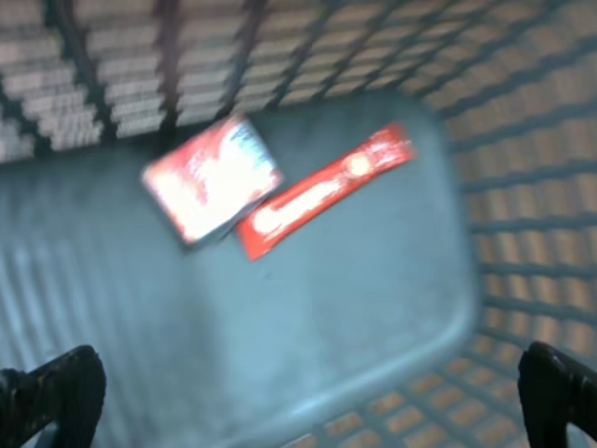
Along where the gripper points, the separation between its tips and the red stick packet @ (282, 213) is 19.2 centimeters.
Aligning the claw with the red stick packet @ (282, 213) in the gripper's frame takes 2.2 centimeters left and 4.7 centimeters down.
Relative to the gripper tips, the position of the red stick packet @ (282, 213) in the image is higher.
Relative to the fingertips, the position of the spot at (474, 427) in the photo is lower.
